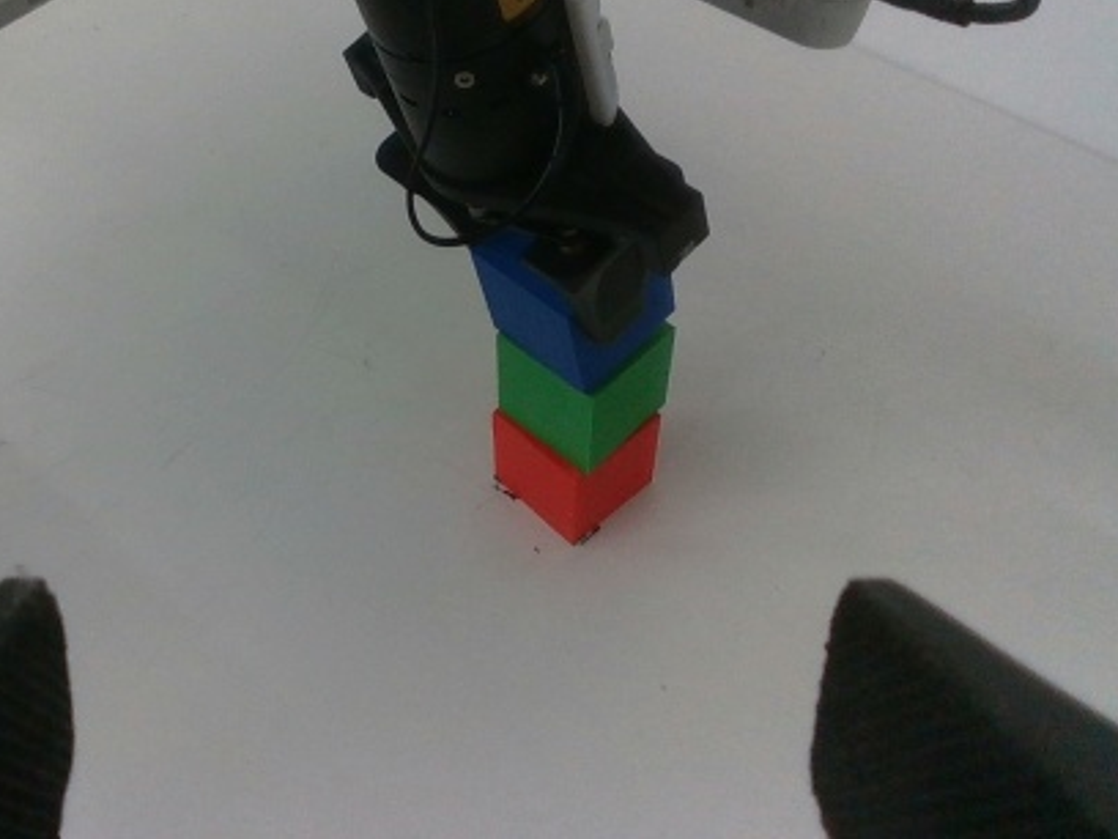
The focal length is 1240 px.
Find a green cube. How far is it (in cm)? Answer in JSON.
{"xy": [585, 423], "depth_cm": 46.5}
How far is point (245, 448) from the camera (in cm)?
57.9
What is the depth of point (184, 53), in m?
0.760
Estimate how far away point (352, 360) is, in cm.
60.4
